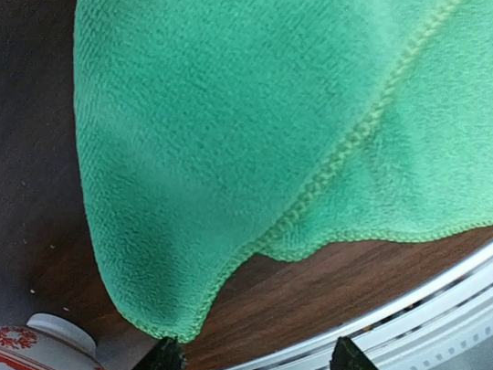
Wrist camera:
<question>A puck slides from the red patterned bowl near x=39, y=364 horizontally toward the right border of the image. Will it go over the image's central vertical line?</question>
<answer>Yes</answer>
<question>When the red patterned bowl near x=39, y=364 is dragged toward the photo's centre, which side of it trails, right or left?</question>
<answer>Left</answer>
